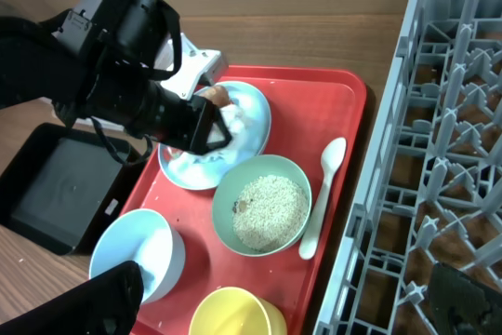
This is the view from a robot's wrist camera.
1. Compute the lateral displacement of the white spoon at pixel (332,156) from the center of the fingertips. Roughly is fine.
Right: 0.06 m
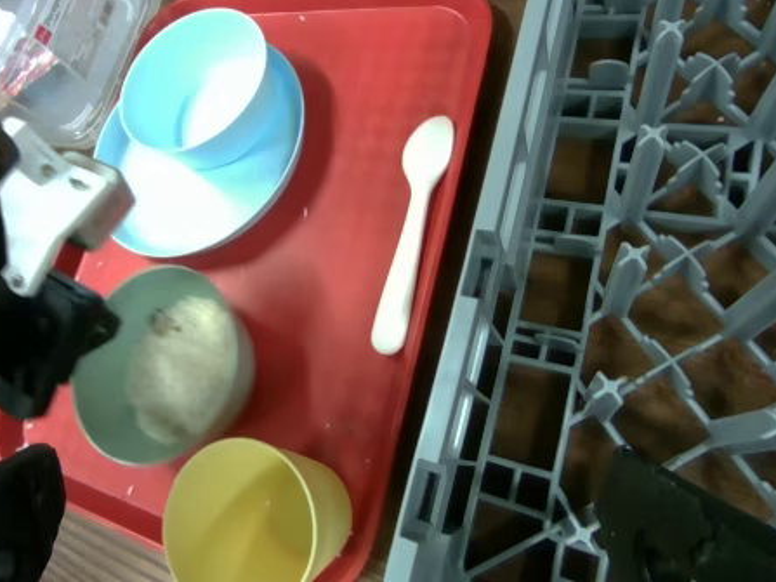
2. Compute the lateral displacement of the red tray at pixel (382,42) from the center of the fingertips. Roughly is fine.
Right: 0.04 m
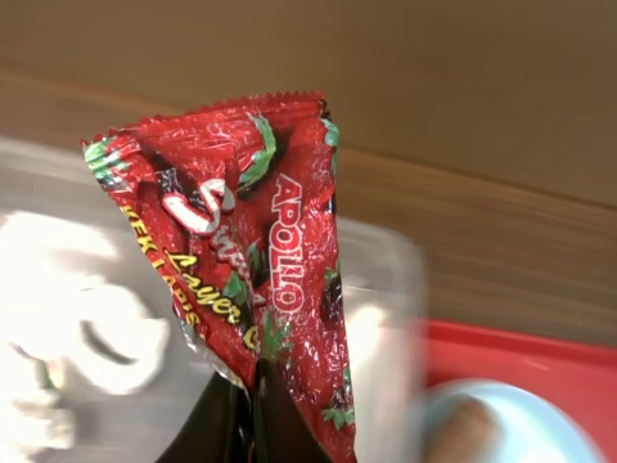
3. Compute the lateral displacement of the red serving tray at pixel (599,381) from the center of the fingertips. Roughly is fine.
Right: 0.28 m
